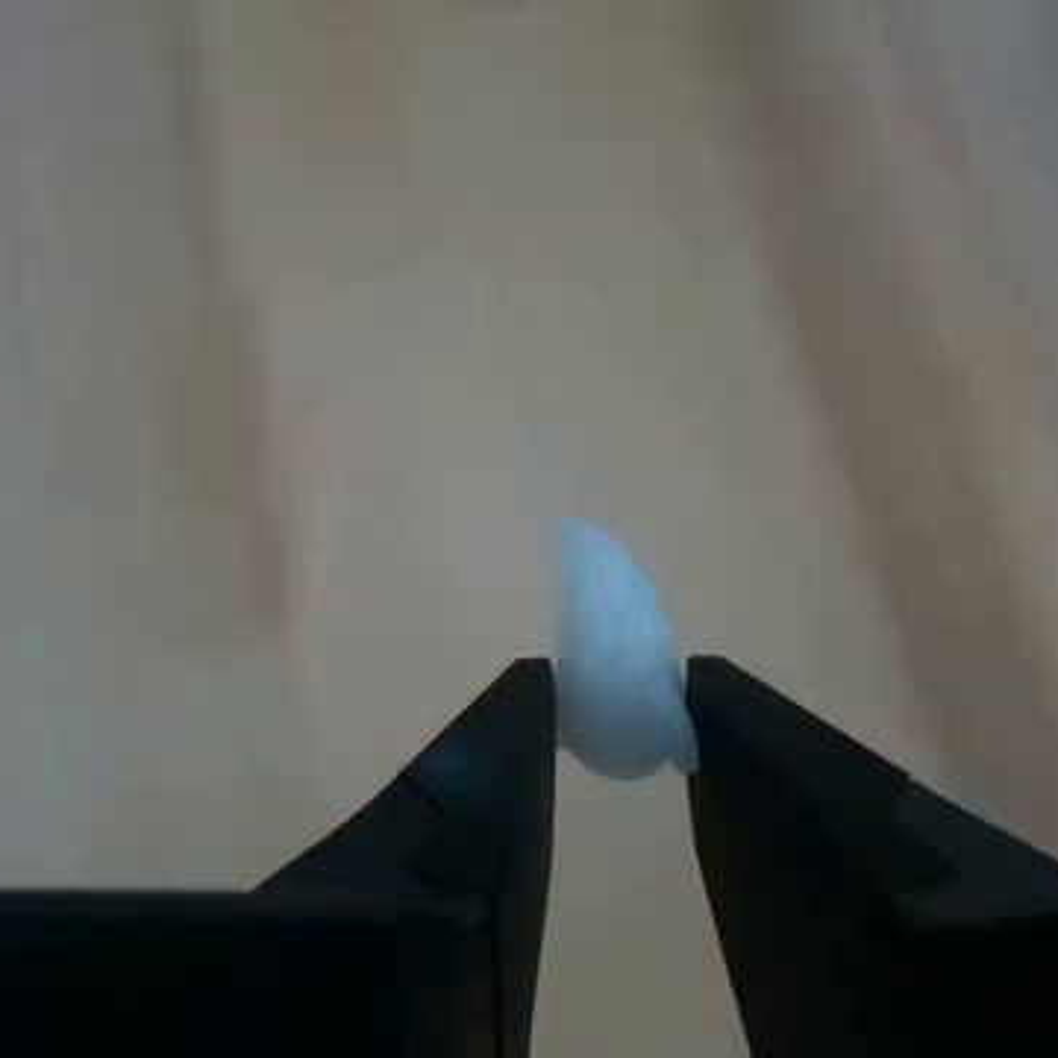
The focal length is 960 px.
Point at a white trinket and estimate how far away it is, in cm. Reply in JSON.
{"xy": [601, 662], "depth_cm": 11.1}
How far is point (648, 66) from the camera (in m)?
0.22
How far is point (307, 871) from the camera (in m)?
0.06
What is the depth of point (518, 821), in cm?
7.2
